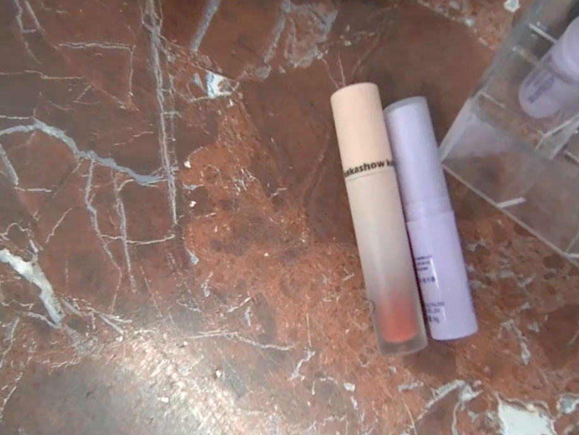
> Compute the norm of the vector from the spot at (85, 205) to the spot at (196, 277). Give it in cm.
Around 5.8cm
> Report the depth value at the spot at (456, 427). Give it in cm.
Around 15.6cm
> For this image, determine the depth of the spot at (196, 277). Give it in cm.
Around 18.2cm
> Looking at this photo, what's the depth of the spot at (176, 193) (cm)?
Around 18.5cm
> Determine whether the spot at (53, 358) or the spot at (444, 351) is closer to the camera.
The spot at (444, 351)
